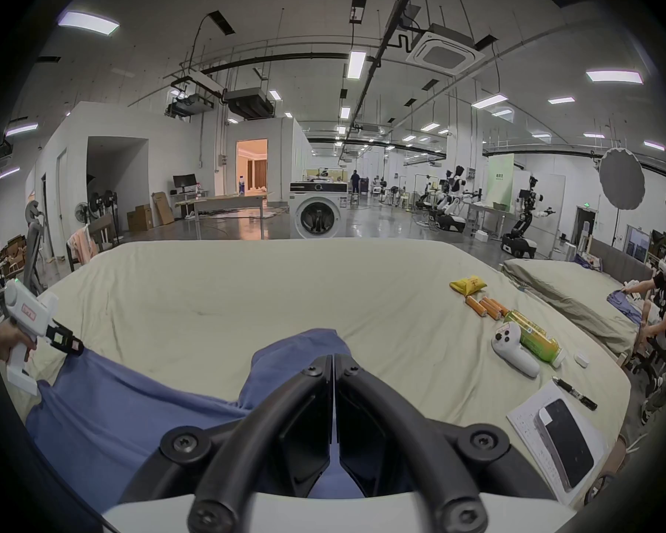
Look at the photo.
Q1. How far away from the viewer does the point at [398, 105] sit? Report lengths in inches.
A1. Roughly 267.8 inches

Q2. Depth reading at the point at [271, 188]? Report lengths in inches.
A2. Roughly 257.4 inches

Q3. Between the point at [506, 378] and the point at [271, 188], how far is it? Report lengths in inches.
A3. Roughly 286.7 inches

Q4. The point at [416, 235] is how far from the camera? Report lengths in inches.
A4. Roughly 152.1 inches

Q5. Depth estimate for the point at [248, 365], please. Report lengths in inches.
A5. Roughly 12.0 inches

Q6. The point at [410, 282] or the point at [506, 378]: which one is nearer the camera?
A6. The point at [506, 378]

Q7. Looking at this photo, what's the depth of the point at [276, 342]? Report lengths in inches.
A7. Roughly 13.5 inches

